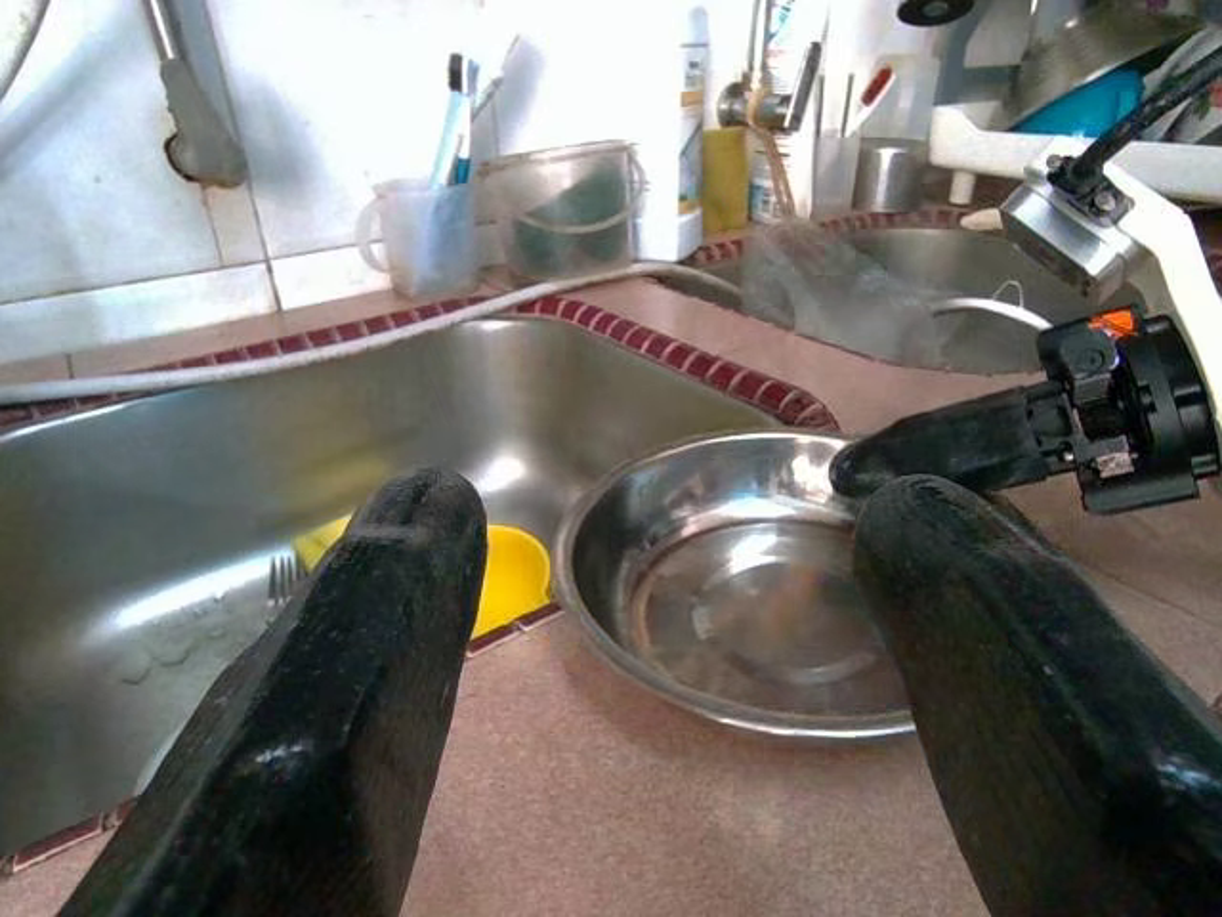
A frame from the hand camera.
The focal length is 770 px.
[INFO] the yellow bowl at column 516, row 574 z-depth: 44.4 centimeters
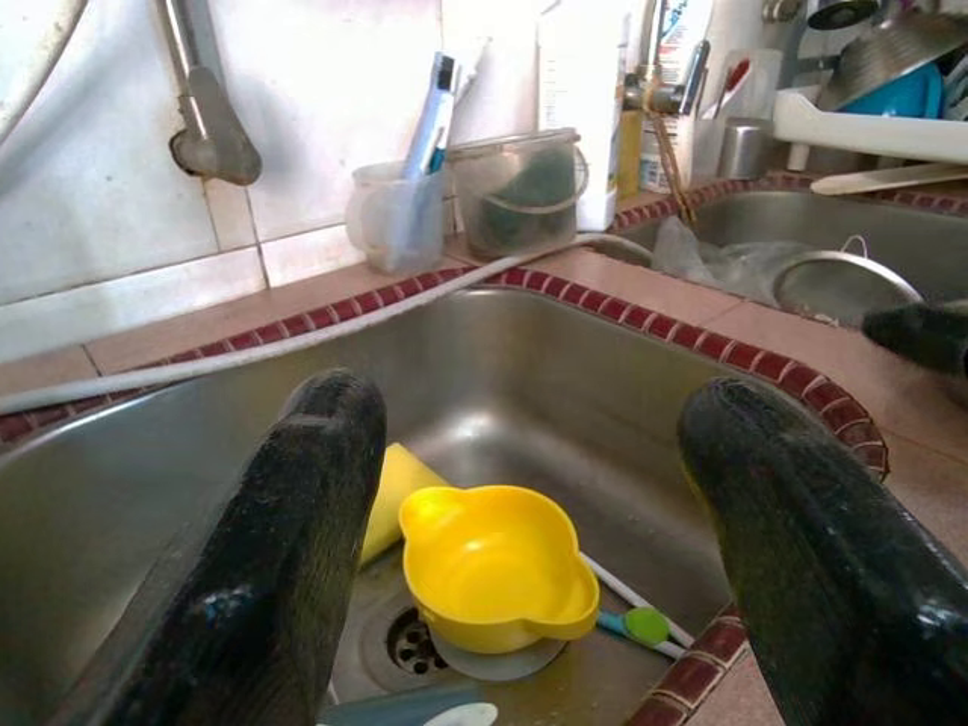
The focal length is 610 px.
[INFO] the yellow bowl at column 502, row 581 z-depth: 39.4 centimeters
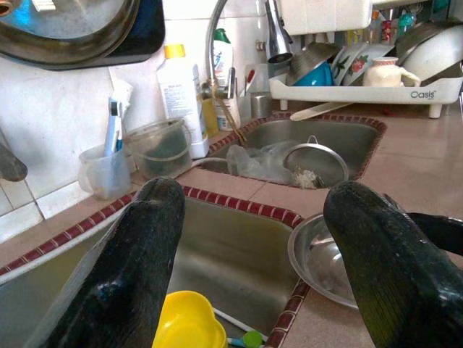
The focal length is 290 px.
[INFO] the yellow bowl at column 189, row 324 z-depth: 41.3 centimeters
